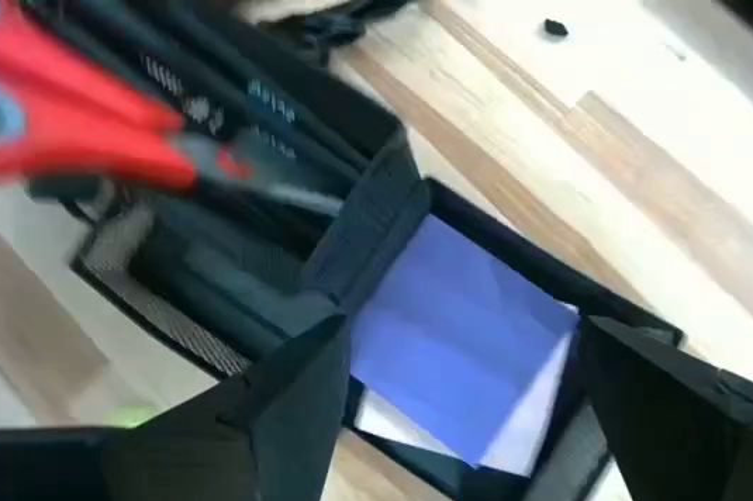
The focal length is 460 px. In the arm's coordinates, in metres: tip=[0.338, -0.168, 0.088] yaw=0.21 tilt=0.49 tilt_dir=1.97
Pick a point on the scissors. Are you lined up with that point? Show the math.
Scissors: pixel (69, 121)
Going straight down, the gripper lands at: (472, 321)
Gap right in the picture ≈ -0.093 m
Gap up in the picture ≈ 0.048 m
Picture right, in the arm's axes = (cos(yaw), sin(yaw)) = (cos(0.21), sin(0.21)) = (0.978, 0.208)
Picture up, in the arm's axes = (-sin(yaw), cos(yaw)) = (-0.208, 0.978)
Move = gap right · picture right + gap up · picture up = -0.093 · (0.978, 0.208) + 0.048 · (-0.208, 0.978) = (-0.101, 0.028) m
Goal = tip + move = (0.338, -0.168) + (-0.101, 0.028) = (0.237, -0.140) m
Length of the move = √((-0.101)² + 0.028²) = 0.105 m
Lined up (within 0.02 m)? 0.105 ≥ 0.02, so no
